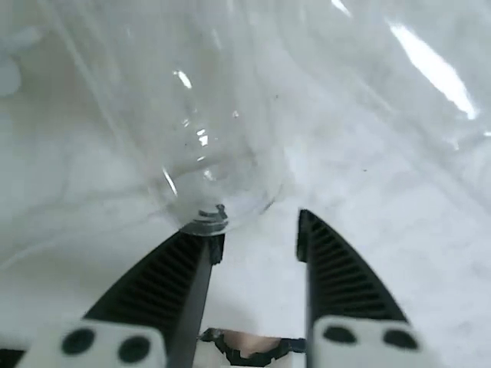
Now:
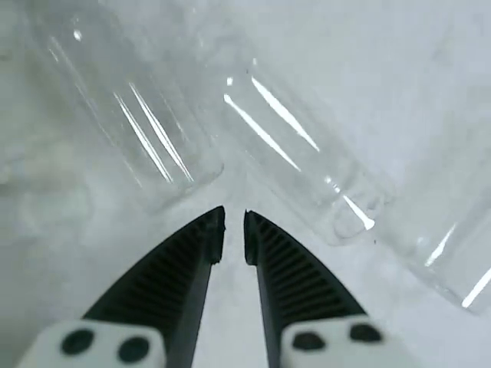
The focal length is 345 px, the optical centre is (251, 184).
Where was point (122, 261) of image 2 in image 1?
[185, 181]
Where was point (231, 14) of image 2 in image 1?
out of view
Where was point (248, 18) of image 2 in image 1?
out of view
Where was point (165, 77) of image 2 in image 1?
out of view
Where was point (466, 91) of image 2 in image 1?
out of view
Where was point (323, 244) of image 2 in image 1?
[476, 163]
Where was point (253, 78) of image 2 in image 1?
out of view
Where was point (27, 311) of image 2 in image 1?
[71, 236]
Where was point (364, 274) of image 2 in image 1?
out of view
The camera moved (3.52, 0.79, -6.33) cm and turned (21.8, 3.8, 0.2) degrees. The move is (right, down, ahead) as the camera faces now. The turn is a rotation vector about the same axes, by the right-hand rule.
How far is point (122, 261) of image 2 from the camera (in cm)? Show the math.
Match in image 1: (185, 181)
Lens distortion: small
Corrected for the turn = (185, 181) rotated by (-21.8, -3.8, -0.2) degrees = (155, 320)
Disparity in y = 320 − 261 = 59 px
Pixels from centre = 320 − 184 = 136 px
Depth = (focal length × move down − pixels from centre × move ahead) / disparity = (345 × 0.79 − 136 × (-6.33)) / 59 = (272.55 − (-860.88)) / 59 = 1133.43 / 59 = 19.2 cm
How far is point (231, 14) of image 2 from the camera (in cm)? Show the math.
Match in image 1: out of view, so can't triangulate
Estimated depth ≈ 16.2 cm
